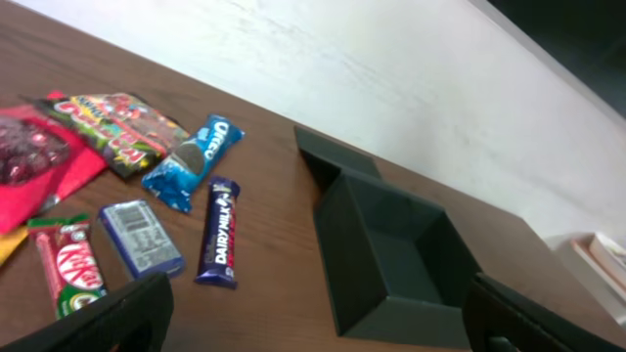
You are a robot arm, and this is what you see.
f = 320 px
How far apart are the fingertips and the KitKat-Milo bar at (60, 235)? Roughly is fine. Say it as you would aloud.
Twenty-four centimetres

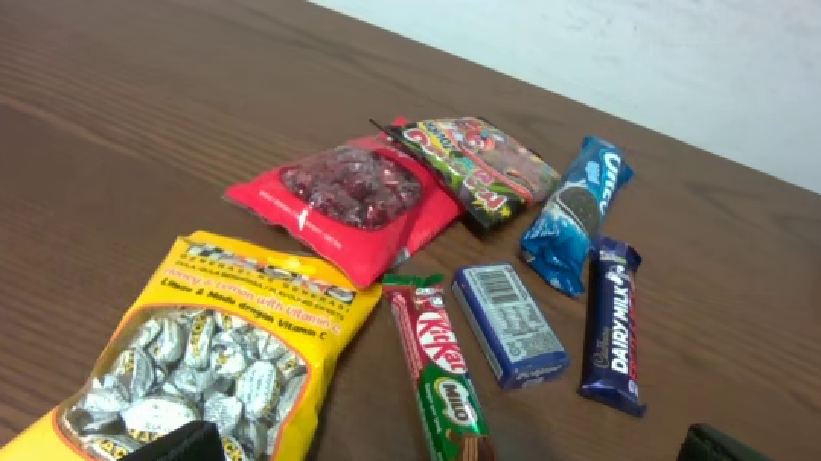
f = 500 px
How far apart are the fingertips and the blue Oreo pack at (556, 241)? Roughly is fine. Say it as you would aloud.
Twenty-four centimetres

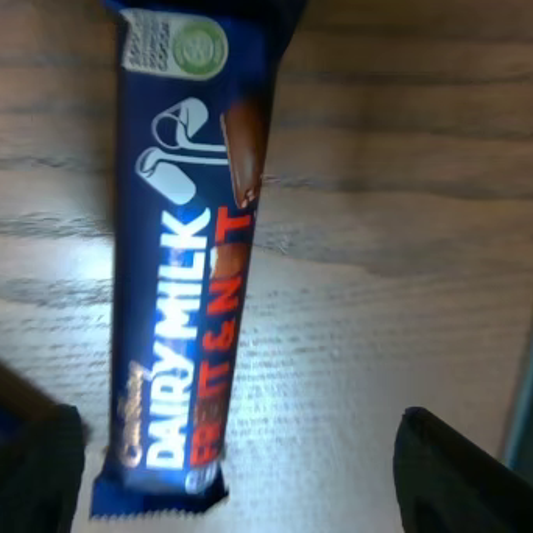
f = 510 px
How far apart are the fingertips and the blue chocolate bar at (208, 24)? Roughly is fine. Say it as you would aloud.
Seven centimetres

